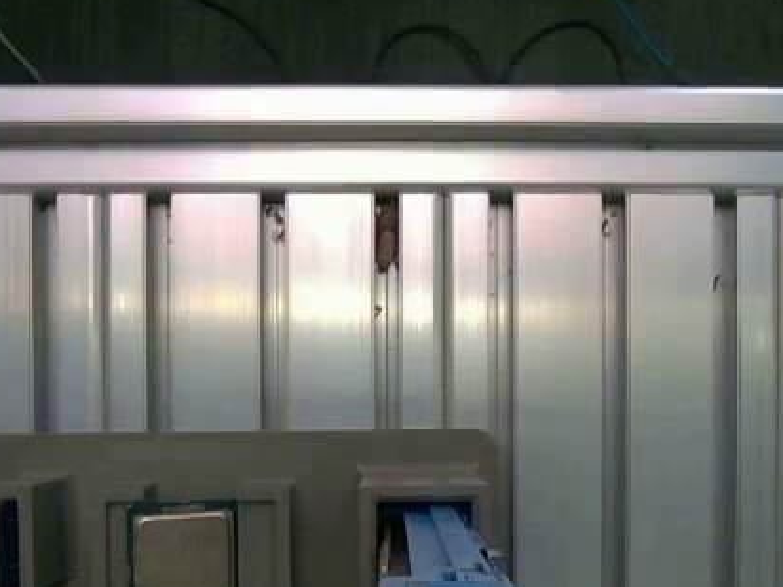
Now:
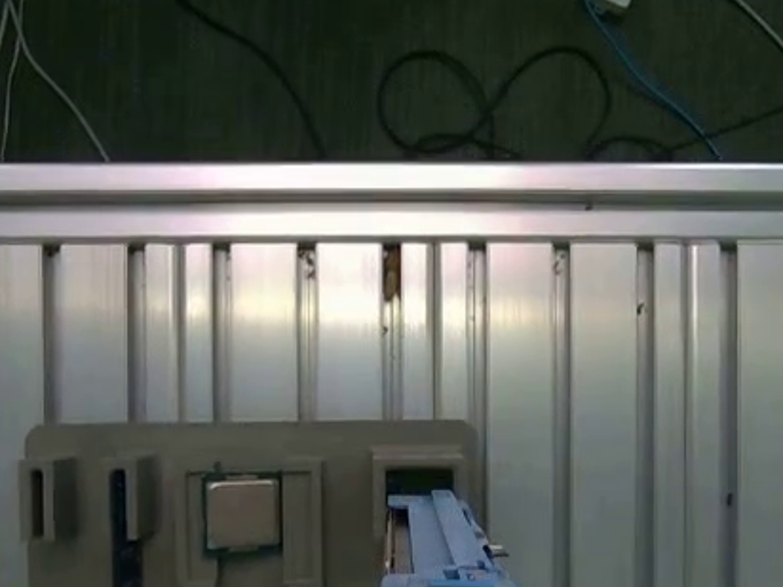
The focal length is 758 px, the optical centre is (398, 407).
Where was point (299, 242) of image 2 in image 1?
[263, 192]
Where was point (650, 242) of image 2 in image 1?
[731, 193]
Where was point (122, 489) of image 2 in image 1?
[14, 525]
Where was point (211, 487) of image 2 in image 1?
[140, 522]
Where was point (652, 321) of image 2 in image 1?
[734, 300]
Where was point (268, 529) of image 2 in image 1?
[220, 578]
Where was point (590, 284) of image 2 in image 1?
[651, 249]
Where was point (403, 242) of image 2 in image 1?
[403, 192]
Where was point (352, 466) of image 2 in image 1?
[332, 494]
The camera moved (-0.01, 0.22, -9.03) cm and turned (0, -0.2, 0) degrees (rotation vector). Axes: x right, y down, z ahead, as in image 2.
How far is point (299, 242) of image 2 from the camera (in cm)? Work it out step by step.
In image 1: (263, 192)
Lens distortion: small
Without the rotation = (263, 192) rotated by (0, 0.2, 0) degrees = (266, 192)
Parallax in y = 192 − 242 = -50 px
Pixels from centre = 192 − 407 = -215 px
Depth = (focal length × move down − pixels from centre × move ahead) / parallax = (758 × 0.22 − (-215) × (-9.03)) / (-50) = (166.76 − 1941.45) / (-50) = -1774.69 / (-50) = 35.5 cm
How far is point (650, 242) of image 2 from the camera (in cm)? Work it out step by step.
In image 1: (731, 193)
Lens distortion: small
Without the rotation = (731, 193) rotated by (0, 0.2, 0) degrees = (734, 193)
Parallax in x = 734 − 650 = 84 px
Pixels from centre = 734 − 398 = 336 px
Depth = (focal length × move right − pixels from centre × move ahead) / parallax = (758 × (-0.01) − 336 × (-9.03)) / 84 = (-7.58 − (-3034.08)) / 84 = 3026.5 / 84 = 36.0 cm
